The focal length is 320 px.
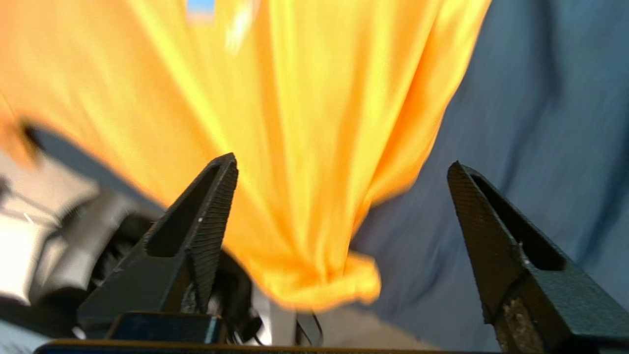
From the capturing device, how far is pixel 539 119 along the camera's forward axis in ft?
0.721

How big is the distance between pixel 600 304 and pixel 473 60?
8.25 inches

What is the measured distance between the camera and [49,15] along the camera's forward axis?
9.66 inches

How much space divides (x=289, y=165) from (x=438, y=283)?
0.139 metres

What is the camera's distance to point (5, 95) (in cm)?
25.5

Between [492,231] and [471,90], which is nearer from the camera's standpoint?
[492,231]

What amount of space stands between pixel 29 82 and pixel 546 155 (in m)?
0.397

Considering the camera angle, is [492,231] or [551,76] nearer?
[492,231]

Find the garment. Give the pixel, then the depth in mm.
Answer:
(325, 284), 237 mm

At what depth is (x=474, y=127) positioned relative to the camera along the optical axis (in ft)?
0.751

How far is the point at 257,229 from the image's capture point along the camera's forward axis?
0.804 feet

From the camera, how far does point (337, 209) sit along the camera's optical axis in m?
0.223

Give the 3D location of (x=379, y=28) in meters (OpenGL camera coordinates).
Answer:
(0.043, 0.105, -0.219)

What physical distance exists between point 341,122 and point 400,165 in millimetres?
50

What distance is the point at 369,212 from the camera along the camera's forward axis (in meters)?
0.238

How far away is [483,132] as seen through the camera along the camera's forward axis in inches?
8.96

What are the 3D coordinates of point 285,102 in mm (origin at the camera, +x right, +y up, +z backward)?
(-22, 55, -227)
